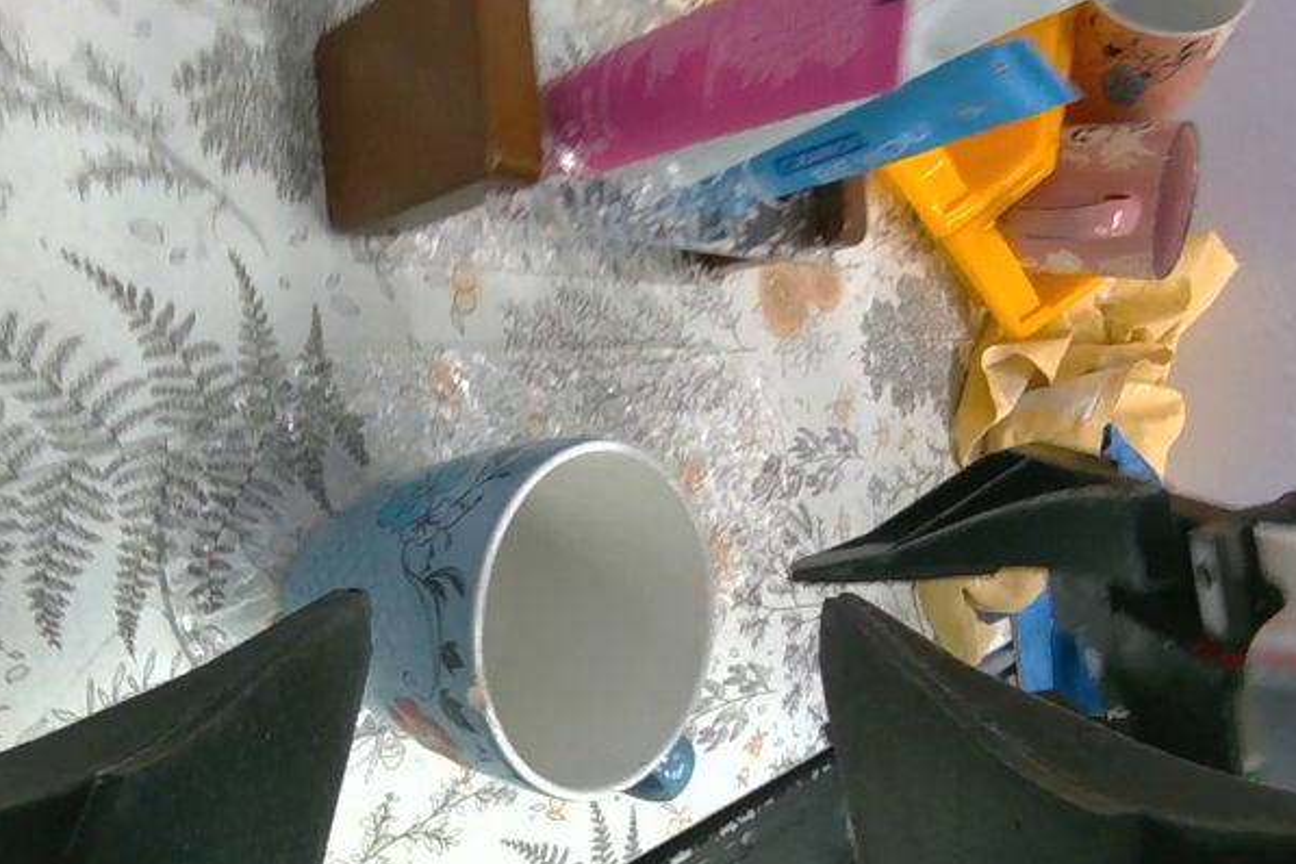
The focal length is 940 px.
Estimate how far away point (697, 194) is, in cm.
30.5
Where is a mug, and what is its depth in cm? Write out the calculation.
Location: (1101, 222)
Opposite edges: (1095, 275), (1104, 123)
Size in the image = sqrt((1104 - 1095)^2 + (275 - 123)^2) = 152 px
Actual size: about 8.3 cm
Depth = focal length * actual size / size in the image = 940 * 8.3 / 152 = 51.3 cm
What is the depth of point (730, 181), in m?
0.318
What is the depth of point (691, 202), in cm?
30.2
